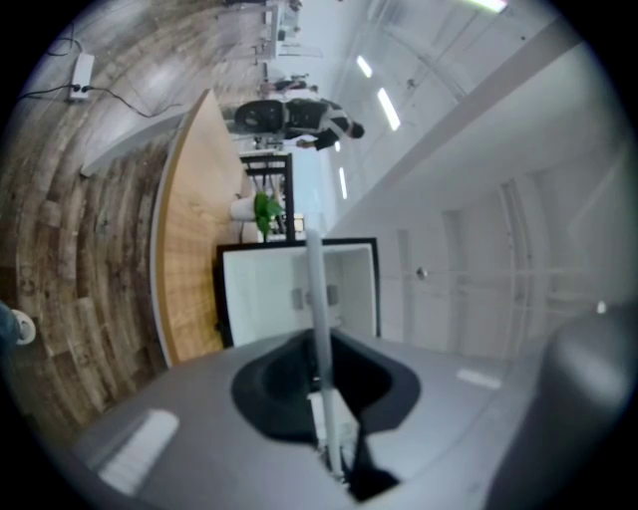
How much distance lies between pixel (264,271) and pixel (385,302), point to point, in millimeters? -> About 3686 mm, straight-line.
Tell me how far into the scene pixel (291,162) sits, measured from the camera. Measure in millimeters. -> 1150 mm from the camera.
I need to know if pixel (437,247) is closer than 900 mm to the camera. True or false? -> False.
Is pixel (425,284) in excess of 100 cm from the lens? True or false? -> True.
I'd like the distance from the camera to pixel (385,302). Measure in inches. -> 139.5 in from the camera.
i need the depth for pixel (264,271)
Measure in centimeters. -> It's 56.3 cm away.
